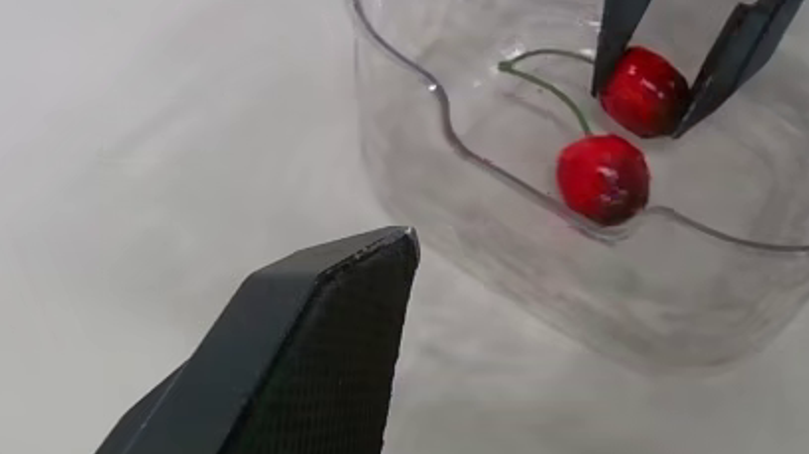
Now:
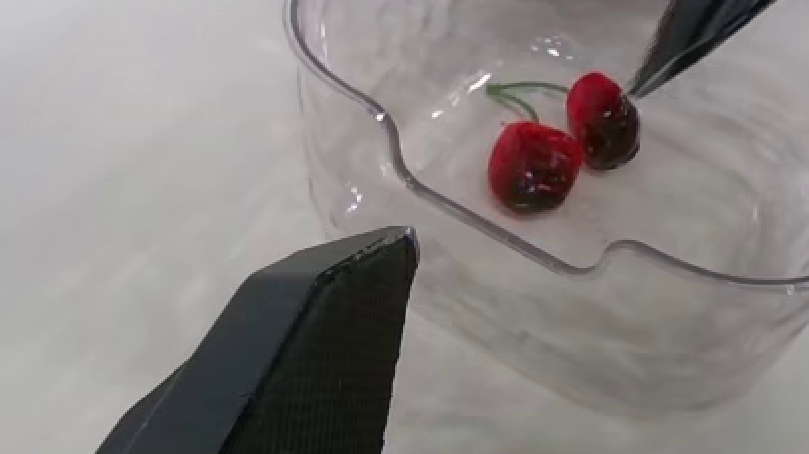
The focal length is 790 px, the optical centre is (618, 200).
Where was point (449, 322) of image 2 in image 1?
[487, 277]
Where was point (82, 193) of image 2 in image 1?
[159, 145]
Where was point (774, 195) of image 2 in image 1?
[798, 170]
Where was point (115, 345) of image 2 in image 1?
[189, 282]
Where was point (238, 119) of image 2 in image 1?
[299, 82]
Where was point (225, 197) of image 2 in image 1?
[286, 153]
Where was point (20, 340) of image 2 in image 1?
[108, 273]
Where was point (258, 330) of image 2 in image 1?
on the gripper
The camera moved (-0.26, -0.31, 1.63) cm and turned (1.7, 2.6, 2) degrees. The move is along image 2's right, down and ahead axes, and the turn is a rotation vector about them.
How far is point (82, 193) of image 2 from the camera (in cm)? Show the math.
In image 1: (159, 145)
Lens distortion: too large to triangulate
Depth ~ 22.2 cm
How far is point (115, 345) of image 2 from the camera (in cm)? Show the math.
In image 1: (189, 282)
Lens distortion: small
Corrected for the turn = (189, 282) rotated by (-1.7, -2.6, -2) degrees = (143, 324)
Disparity in x = 143 - 115 = 28 px
Pixels from centre = 143 - 618 = -475 px
Depth = (focal length * move right - pixels from centre * move ahead) / disparity = (790 * (-0.26) - (-475) * 1.63) / 28 = (-205.4 - (-774.25)) / 28 = 568.85 / 28 = 20.3 cm
